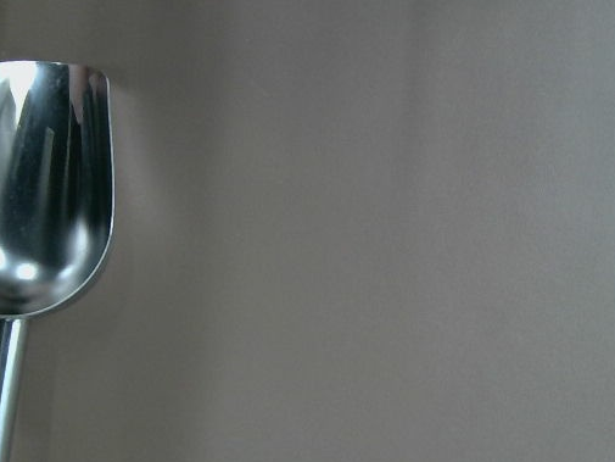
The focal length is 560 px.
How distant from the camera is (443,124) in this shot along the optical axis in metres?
0.34

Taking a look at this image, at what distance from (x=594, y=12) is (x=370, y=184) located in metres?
0.17

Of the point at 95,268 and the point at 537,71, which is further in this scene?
the point at 537,71

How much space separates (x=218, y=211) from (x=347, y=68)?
0.11 m

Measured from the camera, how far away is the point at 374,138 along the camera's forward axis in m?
0.34

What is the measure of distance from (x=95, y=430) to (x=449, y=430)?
8.33 inches

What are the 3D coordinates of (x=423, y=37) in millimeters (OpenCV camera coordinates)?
(69, -116, 339)

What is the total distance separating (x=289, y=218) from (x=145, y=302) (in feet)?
0.32

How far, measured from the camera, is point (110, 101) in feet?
1.03

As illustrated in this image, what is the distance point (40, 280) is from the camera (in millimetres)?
313

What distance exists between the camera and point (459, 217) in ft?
1.10

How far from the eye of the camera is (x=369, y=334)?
1.099 ft

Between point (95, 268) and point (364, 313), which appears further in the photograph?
point (364, 313)

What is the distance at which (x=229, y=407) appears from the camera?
13.14 inches

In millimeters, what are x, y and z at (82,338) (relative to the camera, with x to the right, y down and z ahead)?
(-133, 63, 334)

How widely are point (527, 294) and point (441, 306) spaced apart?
0.05 m

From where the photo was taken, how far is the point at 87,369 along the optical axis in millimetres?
334

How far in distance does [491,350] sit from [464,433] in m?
0.05

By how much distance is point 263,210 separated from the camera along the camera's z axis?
0.34 meters

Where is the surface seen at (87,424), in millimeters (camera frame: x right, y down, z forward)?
(-130, 115, 333)
